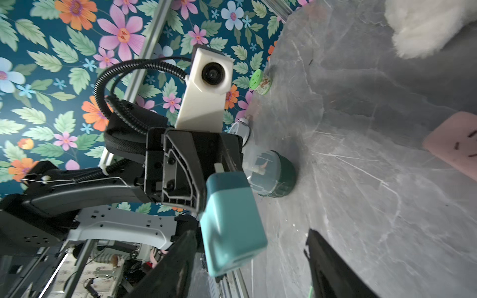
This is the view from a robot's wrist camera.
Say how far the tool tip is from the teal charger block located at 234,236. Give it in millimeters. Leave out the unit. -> 12
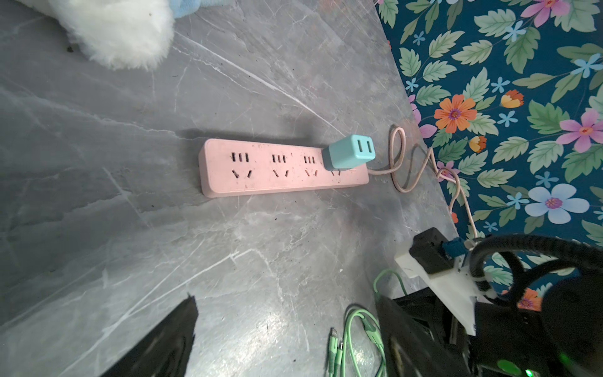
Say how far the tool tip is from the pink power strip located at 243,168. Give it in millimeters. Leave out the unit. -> 122
